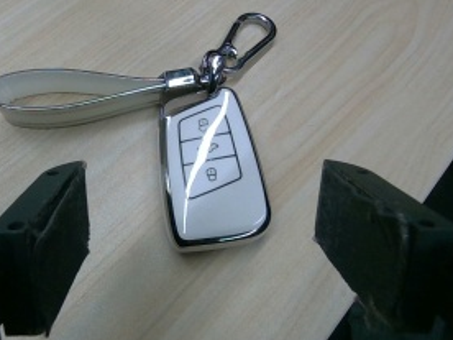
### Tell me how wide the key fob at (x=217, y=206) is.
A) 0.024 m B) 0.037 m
B

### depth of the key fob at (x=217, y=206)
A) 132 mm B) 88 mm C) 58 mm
A

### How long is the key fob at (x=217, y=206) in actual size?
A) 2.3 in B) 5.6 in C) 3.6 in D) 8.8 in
A

